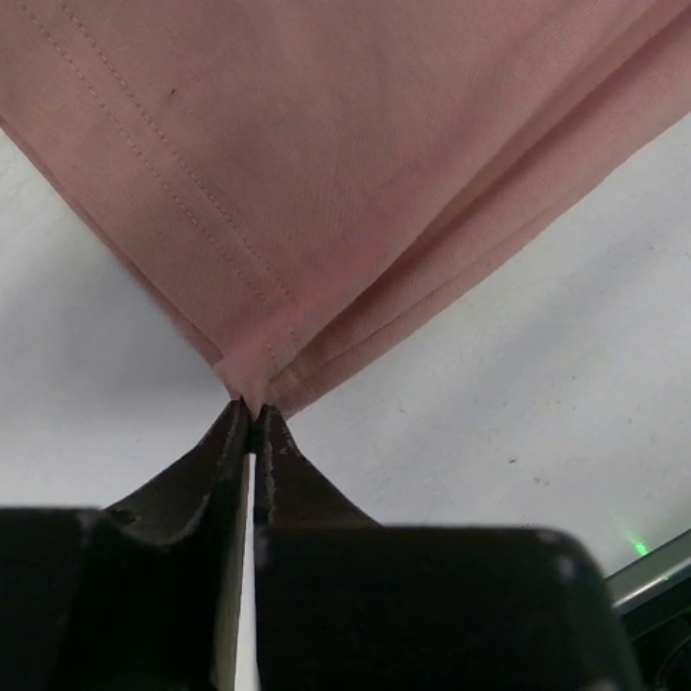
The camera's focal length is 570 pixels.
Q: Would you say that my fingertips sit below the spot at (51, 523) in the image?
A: No
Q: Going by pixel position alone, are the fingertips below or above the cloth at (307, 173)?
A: Below
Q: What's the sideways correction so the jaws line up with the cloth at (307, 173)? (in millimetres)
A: Right: 12 mm
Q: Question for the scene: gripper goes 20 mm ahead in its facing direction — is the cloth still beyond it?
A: Yes
